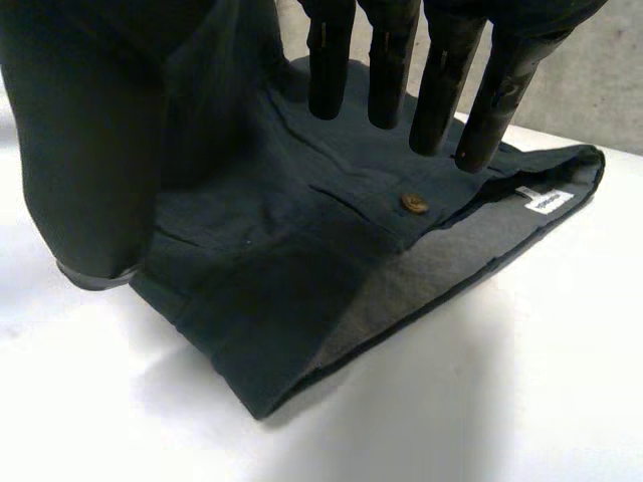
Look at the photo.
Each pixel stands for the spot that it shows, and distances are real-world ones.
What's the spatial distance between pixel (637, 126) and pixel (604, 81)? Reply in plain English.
Taking depth into account, pixel (637, 126) and pixel (604, 81) are 3.2 inches apart.

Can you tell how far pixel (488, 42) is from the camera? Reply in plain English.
The z-distance from the camera to pixel (488, 42) is 26.2 inches.

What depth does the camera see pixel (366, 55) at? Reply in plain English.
Relative to the camera, pixel (366, 55) sits at a depth of 31.9 inches.

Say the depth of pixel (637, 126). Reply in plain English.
Pixel (637, 126) is at a depth of 22.5 inches.

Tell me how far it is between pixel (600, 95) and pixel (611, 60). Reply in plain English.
The Euclidean distance from pixel (600, 95) to pixel (611, 60) measures 1.9 inches.

